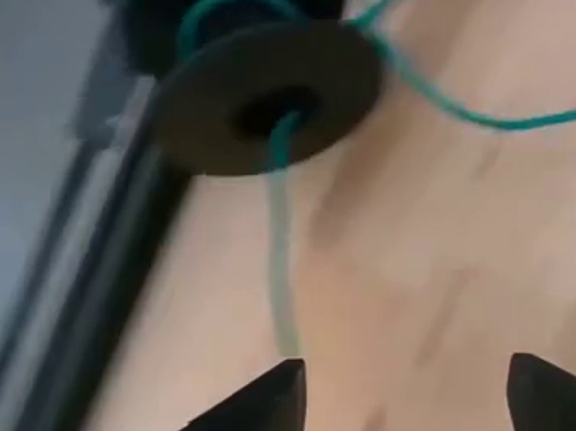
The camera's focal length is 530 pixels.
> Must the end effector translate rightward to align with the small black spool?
no
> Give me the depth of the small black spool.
135 mm
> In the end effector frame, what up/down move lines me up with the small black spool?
up by 63 mm
